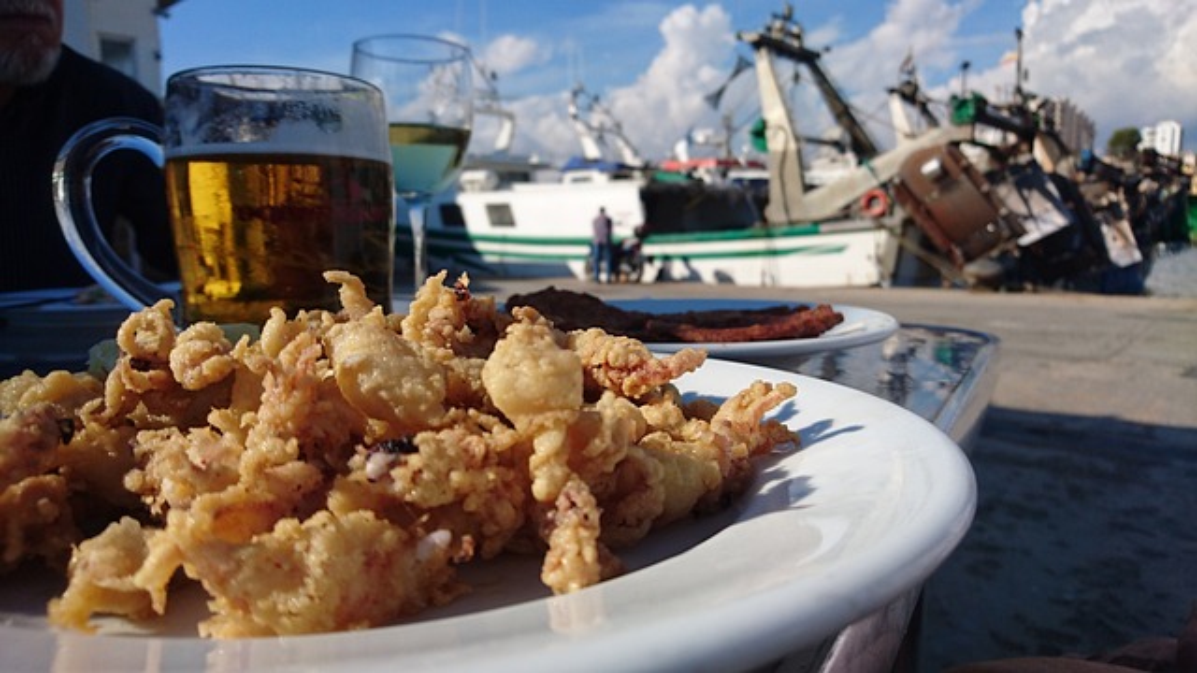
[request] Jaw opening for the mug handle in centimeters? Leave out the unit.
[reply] 4.0
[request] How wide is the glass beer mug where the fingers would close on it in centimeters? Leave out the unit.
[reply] 11.2
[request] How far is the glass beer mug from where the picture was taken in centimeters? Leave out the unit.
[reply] 36.8
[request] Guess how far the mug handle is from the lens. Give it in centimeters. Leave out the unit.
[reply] 39.1
